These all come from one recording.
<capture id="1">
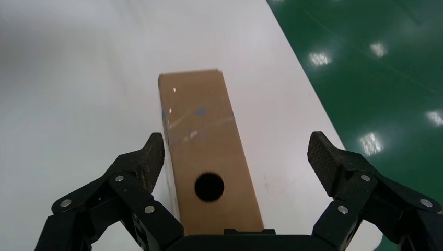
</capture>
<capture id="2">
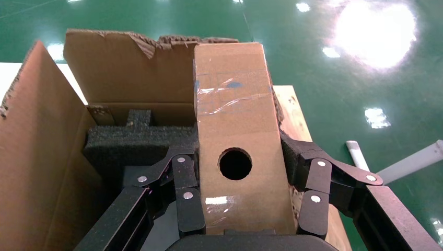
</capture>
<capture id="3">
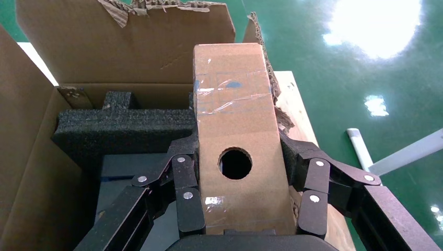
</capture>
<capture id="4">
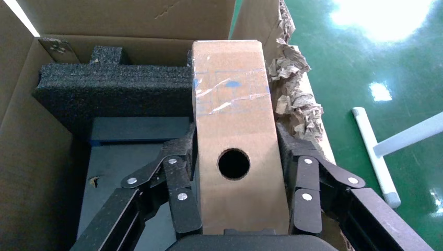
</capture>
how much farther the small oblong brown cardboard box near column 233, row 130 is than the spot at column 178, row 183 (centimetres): 4.1
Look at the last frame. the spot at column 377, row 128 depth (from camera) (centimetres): 121.4
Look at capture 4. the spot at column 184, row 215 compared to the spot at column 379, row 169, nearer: spot at column 184, row 215
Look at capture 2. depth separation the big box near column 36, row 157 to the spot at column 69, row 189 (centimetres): 6.9
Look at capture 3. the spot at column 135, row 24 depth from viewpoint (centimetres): 29.8
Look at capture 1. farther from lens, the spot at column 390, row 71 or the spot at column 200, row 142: spot at column 390, row 71
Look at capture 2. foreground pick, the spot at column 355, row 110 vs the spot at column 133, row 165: spot at column 133, row 165
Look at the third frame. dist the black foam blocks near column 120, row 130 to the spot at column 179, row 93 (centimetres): 12.4
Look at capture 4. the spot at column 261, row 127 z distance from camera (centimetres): 14.0
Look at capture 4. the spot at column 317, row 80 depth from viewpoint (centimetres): 127.6
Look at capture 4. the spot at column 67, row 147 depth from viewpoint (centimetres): 38.7
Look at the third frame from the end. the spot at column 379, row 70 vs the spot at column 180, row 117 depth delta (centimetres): 121.5
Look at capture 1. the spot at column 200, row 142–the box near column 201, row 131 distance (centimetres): 0.8
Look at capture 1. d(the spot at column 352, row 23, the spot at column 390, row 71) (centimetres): 36.8
